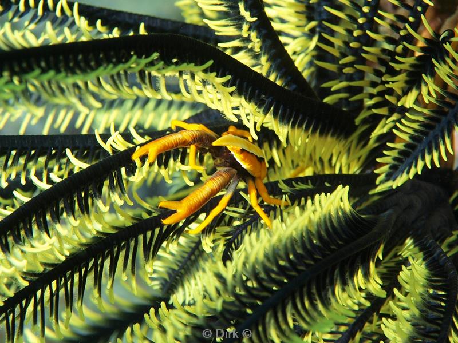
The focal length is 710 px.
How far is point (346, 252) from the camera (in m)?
0.116
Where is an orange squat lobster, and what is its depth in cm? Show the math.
Position in the image: (228, 171)
Opposite edges: (143, 145), (286, 202)
Span in the image = √((286 - 143)² + (202 - 145)²) = 154 px
True span ≈ 2.7 cm
Distance from the camera = focal length · true span / span in the image = 710 · 2.7 / 154 = 12.4 cm
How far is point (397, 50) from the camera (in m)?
0.138
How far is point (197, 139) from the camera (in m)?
0.122
